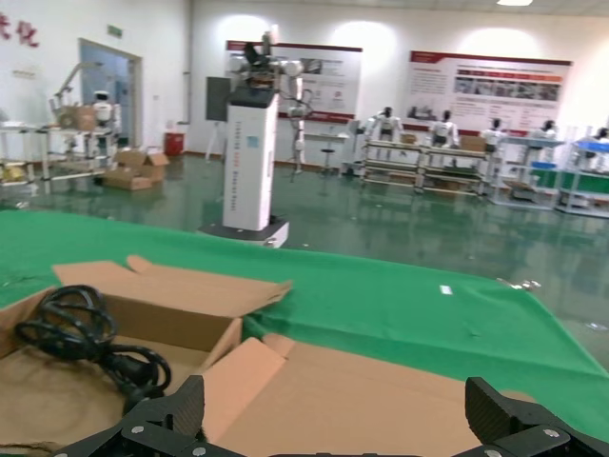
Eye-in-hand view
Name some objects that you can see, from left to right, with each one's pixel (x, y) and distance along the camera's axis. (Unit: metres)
- black coiled cable: [72, 323]; 0.363 m
- green exit sign: [112, 30]; 5.579 m
- red bin: [174, 143]; 6.942 m
- brown cardboard box: [193, 325]; 0.445 m
- white humanoid robot: [261, 79]; 2.572 m
- brown cardboard box: [280, 395]; 0.363 m
- black stool: [326, 169]; 6.851 m
- wall poster board: [331, 73]; 6.523 m
- white humanoid robot: [390, 127]; 6.428 m
- brown cardboard box: [406, 138]; 6.423 m
- white humanoid robot: [443, 133]; 6.309 m
- brown cardboard box: [476, 144]; 6.162 m
- white humanoid robot: [493, 135]; 6.037 m
- wall poster board: [524, 93]; 6.160 m
- white humanoid robot: [548, 131]; 6.107 m
- metal workbench: [582, 192]; 5.376 m

